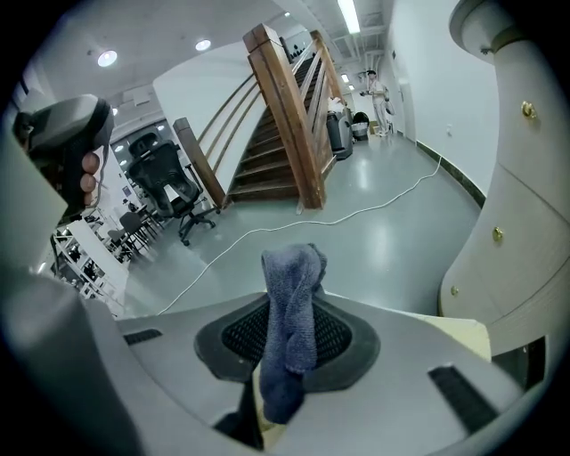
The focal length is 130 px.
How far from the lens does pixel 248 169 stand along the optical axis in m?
1.848

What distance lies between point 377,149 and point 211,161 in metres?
2.589

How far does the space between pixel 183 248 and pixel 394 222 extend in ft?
6.432

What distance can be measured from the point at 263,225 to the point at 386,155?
1.906 meters

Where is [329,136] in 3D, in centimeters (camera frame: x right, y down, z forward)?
(57.0, -126.1, 163.5)

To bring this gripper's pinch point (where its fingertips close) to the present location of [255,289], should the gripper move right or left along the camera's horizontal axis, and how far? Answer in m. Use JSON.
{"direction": "left", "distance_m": 0.170}

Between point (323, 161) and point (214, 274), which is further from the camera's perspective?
point (323, 161)

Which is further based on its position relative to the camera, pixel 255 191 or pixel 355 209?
pixel 255 191

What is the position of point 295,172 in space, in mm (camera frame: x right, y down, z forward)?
(44, -386, 910)

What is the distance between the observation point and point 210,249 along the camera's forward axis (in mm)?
1098

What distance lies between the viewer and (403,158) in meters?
1.286

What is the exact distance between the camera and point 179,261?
1.133 m

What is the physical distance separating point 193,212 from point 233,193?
27.54 inches

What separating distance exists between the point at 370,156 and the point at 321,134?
88.0 cm

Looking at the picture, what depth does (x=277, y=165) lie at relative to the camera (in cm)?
143.4

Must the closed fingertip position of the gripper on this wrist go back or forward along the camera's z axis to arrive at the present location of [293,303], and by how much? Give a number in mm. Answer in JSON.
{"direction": "back", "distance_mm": 19}

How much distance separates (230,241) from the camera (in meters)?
1.092

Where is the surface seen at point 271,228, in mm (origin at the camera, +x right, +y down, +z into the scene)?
(-138, 9, 1041)

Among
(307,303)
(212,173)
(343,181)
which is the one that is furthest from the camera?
(212,173)

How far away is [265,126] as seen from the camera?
74.46 inches

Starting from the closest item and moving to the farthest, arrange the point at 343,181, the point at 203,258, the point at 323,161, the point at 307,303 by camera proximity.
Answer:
the point at 307,303 < the point at 203,258 < the point at 343,181 < the point at 323,161

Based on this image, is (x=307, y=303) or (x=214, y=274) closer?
(x=307, y=303)

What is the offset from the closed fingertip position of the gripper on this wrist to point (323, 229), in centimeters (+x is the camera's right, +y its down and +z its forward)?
(22.5, -4.0, 72.8)

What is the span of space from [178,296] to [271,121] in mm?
2535

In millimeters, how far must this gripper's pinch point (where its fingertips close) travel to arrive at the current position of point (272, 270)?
29

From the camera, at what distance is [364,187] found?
105.0 centimetres

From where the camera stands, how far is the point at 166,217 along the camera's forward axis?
3.762 feet
